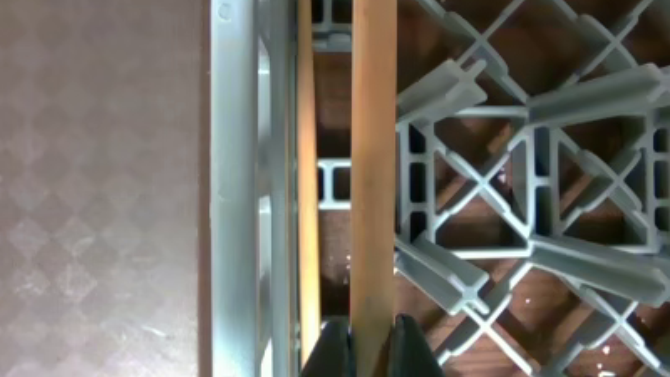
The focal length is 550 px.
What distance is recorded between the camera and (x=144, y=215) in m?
0.215

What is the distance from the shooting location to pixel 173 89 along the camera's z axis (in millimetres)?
214

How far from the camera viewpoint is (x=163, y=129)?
0.215m

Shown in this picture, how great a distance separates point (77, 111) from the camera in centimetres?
21.4

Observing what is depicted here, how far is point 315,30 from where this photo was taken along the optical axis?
0.203m

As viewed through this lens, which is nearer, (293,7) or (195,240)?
(293,7)

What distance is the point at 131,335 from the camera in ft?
0.709

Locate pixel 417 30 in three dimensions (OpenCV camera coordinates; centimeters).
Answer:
(3.4, -6.4, 21.6)

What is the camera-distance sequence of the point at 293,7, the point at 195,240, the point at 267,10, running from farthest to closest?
the point at 195,240
the point at 293,7
the point at 267,10

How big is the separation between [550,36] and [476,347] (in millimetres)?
133

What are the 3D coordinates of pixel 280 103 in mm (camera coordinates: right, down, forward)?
(-17, -27, 174)

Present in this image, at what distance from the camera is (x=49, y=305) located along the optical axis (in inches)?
8.46

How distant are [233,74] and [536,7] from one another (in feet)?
0.499

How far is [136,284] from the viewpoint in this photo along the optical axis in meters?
0.216

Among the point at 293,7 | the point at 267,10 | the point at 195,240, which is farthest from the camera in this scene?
the point at 195,240

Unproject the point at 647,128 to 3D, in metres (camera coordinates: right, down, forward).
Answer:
(0.124, -0.024, 0.208)

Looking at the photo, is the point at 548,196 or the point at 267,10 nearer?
the point at 267,10

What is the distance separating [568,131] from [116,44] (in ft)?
0.606

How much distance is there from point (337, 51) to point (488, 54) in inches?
2.23

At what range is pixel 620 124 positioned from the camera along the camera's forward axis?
220 mm

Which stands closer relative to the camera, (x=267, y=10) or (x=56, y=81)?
(x=267, y=10)

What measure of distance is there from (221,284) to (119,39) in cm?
13.5
